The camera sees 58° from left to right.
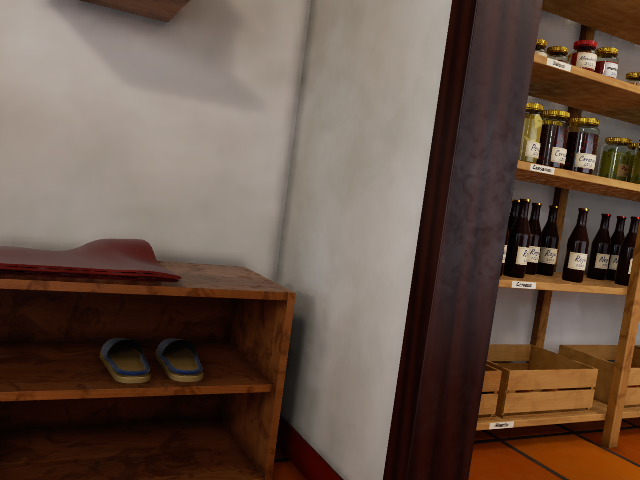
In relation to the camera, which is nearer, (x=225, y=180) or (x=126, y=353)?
(x=126, y=353)

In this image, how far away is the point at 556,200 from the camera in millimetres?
2064

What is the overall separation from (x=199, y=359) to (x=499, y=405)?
0.866m

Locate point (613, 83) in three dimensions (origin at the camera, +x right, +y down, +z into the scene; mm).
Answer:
(837, -446, 1657)

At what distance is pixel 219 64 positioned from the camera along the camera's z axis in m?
1.498

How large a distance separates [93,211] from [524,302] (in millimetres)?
1476

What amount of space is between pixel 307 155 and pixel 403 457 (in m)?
0.803

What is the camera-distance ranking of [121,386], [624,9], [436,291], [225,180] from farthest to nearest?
[624,9] → [225,180] → [121,386] → [436,291]

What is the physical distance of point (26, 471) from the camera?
119.4cm

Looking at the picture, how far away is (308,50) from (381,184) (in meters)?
0.578

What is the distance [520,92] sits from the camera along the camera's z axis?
1017 millimetres

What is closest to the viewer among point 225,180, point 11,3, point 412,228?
point 412,228

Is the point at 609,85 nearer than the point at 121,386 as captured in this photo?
No

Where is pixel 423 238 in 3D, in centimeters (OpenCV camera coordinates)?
(18.3, -0.3, 102.7)

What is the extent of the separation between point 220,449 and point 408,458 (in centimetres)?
57.5

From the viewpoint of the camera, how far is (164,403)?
1527 mm

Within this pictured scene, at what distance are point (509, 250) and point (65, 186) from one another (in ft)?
3.913

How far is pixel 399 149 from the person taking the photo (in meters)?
1.140

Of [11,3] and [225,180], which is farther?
[225,180]

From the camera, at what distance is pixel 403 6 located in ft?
3.841

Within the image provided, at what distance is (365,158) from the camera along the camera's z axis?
1254 mm

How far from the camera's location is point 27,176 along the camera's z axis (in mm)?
1337

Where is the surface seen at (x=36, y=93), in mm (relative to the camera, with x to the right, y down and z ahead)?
(-646, -334, 1324)
